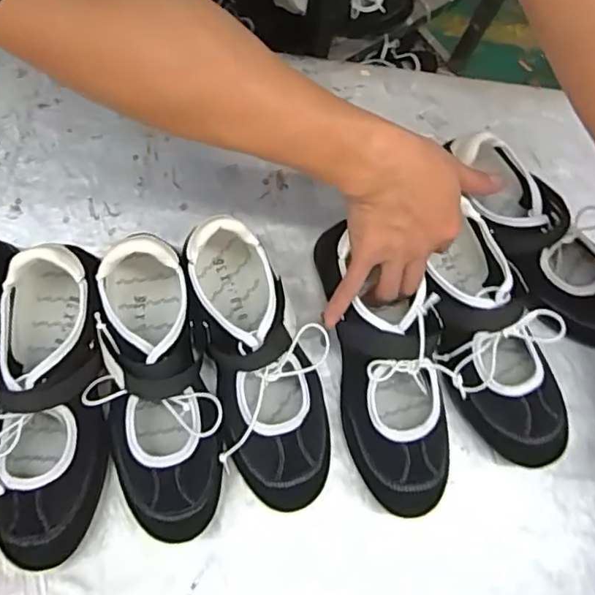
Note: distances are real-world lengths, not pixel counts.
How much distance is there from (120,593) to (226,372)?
0.620 ft

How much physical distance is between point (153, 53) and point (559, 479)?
1.564 feet

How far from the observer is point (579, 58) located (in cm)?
33.5

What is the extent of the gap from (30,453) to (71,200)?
0.736 feet

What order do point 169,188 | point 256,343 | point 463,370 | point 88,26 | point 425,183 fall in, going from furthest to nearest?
point 169,188 > point 463,370 > point 256,343 > point 425,183 > point 88,26

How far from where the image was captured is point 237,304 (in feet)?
1.709

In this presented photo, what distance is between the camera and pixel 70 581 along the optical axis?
0.495 m

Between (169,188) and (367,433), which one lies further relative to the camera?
(169,188)

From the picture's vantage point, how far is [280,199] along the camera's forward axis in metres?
0.562

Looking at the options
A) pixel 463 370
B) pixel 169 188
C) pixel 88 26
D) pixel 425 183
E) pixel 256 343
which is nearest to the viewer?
pixel 88 26

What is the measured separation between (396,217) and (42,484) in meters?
0.324

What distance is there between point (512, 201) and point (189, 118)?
363mm

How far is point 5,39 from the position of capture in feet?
0.879

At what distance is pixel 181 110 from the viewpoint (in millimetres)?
310

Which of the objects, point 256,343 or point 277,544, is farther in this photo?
point 277,544

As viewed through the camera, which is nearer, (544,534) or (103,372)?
(103,372)

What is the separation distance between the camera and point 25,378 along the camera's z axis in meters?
0.431

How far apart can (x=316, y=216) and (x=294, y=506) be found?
0.822ft

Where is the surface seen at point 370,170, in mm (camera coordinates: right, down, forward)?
(49, -87, 376)

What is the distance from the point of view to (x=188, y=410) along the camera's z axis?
462mm

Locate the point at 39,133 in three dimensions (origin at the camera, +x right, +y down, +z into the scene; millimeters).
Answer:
(-265, -169, 561)

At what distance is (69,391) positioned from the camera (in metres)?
0.449

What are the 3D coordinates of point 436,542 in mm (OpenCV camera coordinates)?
(113, 192, 518)
